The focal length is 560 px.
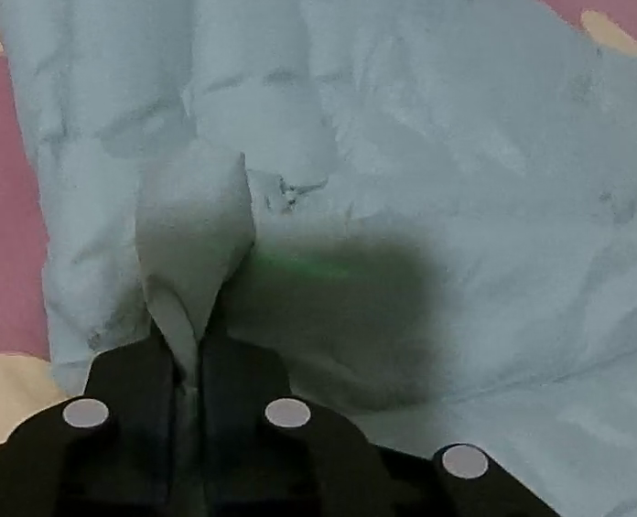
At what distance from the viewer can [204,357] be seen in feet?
0.317

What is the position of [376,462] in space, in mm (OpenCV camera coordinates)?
(9, 29, 76)

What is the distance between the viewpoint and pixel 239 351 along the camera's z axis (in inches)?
3.92

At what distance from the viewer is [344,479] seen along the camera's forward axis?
0.072m

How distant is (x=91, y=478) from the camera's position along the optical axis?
0.228 ft

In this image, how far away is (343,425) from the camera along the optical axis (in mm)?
84

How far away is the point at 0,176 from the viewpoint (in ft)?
0.608

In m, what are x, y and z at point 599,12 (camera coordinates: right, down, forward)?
(0.327, -0.251, 0.529)

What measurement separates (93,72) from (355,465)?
0.161m

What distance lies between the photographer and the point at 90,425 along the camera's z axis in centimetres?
7.5

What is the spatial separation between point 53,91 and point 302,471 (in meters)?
0.156

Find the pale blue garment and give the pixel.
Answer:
(418,142)

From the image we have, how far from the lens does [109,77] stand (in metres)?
0.178
